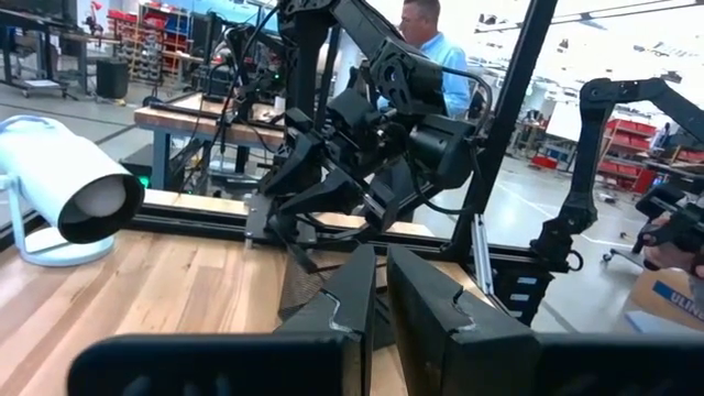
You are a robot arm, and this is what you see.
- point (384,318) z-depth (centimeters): 47
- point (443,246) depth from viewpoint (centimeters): 73
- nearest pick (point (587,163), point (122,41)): point (587,163)
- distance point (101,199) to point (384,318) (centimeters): 41
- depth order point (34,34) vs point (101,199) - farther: point (34,34)
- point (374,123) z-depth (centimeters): 44
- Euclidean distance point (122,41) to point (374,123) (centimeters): 525
